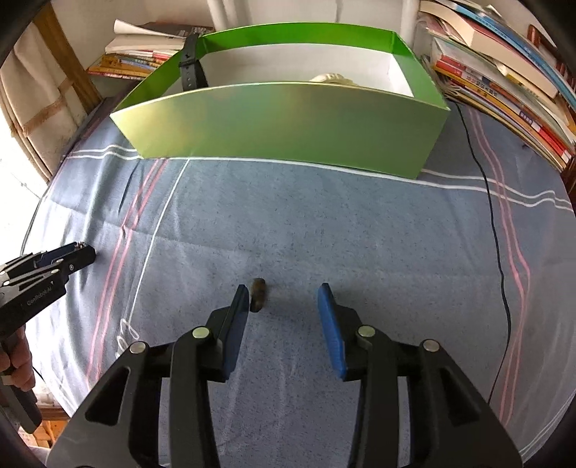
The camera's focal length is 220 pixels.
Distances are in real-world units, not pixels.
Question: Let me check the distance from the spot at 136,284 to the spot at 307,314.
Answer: 0.133 metres

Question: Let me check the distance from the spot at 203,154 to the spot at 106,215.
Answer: 0.128 metres

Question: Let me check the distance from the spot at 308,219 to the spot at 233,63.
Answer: 0.286 metres

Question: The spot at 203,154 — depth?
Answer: 0.187 metres

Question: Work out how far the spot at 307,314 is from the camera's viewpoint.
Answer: 0.125 metres

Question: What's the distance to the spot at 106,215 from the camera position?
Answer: 0.181 metres

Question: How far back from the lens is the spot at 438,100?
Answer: 0.099 metres

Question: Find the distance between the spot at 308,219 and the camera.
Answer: 0.151 metres

